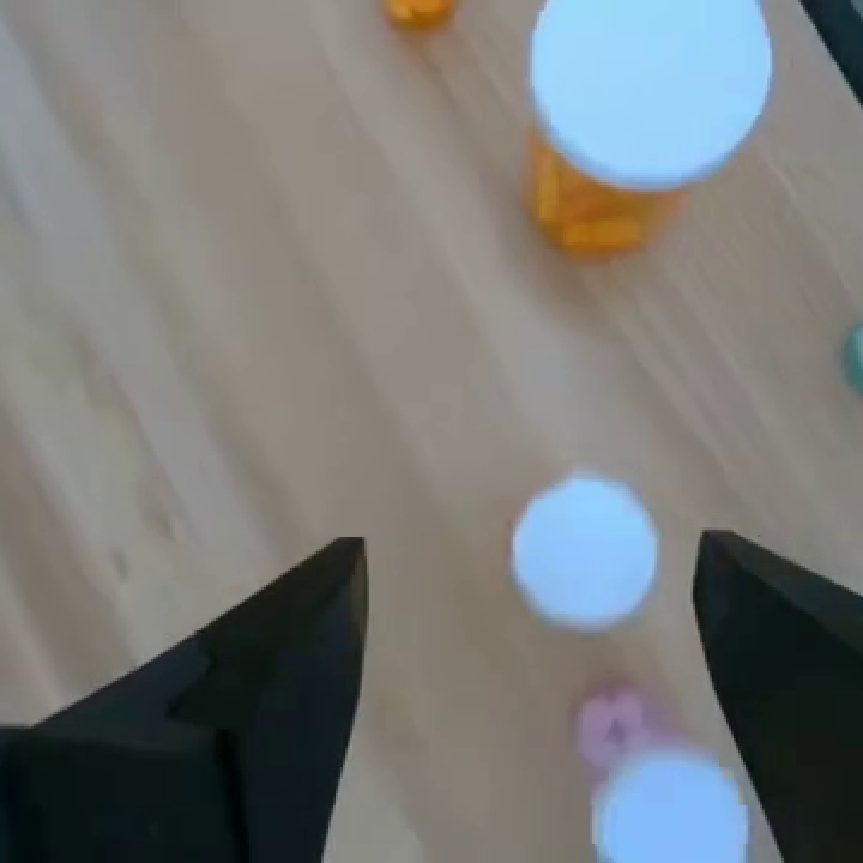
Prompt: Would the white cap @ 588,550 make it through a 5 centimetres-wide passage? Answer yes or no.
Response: yes

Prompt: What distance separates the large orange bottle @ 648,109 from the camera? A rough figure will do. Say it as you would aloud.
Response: fourteen centimetres

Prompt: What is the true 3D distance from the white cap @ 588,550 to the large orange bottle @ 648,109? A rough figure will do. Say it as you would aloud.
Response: eight centimetres

